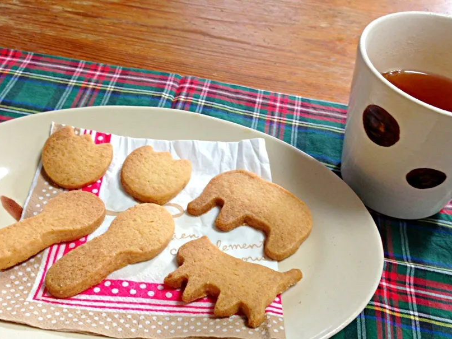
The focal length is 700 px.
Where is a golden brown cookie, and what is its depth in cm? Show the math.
Position in the image: (228, 280)
Edges: (177, 268), (277, 295)
Size in pixels = √((277 − 177)² + (295 − 268)²) = 104 px
Actual size ≈ 5.6 cm
Depth = focal length × actual size ÷ size in pixels = 700 × 5.6 ÷ 104 = 37.7 cm
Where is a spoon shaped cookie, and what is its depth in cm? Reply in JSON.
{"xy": [38, 232], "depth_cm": 39.1}
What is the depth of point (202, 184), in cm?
43.7
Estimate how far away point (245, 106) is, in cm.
52.2
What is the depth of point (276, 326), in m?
0.366
